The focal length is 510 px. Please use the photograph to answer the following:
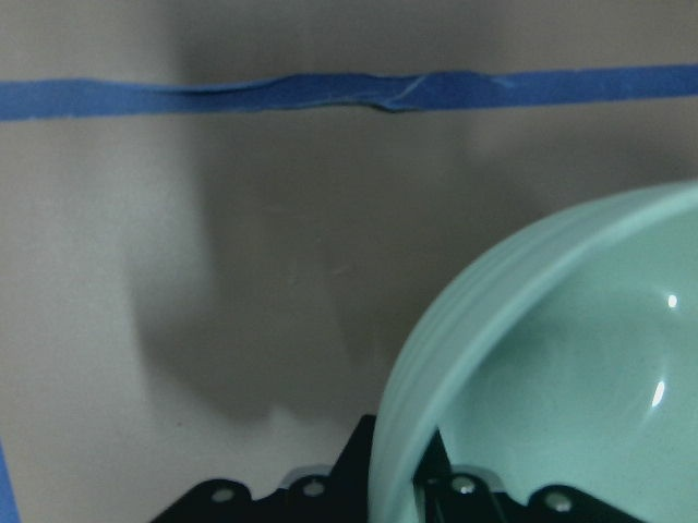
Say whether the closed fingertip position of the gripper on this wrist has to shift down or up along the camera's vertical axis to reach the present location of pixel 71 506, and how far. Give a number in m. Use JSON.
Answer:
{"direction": "down", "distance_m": 0.019}

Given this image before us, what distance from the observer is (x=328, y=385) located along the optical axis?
0.534 ft

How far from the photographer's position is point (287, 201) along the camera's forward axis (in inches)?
5.84

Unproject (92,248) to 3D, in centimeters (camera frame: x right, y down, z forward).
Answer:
(-7.3, -0.4, 14.3)

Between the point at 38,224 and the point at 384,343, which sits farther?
the point at 384,343

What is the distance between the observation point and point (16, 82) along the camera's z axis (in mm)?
131

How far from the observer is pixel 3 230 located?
0.138 metres

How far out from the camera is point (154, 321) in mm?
150

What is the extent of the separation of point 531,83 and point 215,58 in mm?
92

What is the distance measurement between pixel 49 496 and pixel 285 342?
8.8 centimetres

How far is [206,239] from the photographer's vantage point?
0.147m

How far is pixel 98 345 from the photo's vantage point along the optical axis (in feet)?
0.489

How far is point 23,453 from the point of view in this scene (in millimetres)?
153

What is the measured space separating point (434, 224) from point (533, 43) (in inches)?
2.39

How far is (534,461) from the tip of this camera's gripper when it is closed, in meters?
0.046

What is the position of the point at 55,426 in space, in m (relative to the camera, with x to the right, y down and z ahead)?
(-0.090, 0.049, 0.152)

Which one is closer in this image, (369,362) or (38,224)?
(38,224)

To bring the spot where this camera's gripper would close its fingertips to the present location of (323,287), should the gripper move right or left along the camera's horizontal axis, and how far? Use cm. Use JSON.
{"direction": "left", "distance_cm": 2.1}

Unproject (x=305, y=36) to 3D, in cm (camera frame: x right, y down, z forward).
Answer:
(-1.3, -6.3, 13.9)

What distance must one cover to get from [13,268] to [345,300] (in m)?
0.094

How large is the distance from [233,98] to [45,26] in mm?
50

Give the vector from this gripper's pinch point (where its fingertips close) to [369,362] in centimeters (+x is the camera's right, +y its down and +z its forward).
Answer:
(-0.7, -2.6, 0.3)

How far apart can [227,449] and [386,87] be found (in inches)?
4.82

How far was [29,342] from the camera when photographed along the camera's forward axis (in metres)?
0.146
